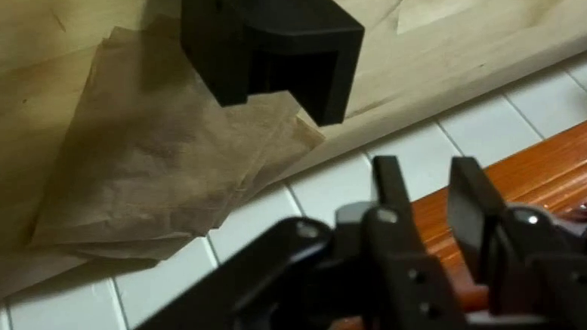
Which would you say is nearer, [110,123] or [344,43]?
[344,43]

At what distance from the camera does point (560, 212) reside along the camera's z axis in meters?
0.291

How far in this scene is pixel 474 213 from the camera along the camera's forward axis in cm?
14.2

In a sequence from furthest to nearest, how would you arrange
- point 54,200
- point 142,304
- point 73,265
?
point 142,304
point 73,265
point 54,200

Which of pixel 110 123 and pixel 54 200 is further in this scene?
pixel 54 200

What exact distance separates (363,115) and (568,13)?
0.632 ft

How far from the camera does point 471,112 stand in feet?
1.714

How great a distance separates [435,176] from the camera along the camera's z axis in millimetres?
497

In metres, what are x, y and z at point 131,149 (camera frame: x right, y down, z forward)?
(-0.093, -0.009, 0.324)

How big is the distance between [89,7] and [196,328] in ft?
0.651

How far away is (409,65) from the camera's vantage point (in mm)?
393

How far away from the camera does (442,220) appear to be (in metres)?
0.282

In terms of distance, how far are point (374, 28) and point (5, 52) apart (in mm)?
205

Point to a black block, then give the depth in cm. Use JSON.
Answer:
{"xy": [270, 4], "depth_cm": 19.8}

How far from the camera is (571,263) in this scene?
10.0cm

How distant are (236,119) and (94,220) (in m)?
0.110

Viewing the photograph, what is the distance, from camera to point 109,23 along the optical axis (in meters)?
0.260

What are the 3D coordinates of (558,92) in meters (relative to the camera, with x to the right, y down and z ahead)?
(0.267, -0.073, 0.542)
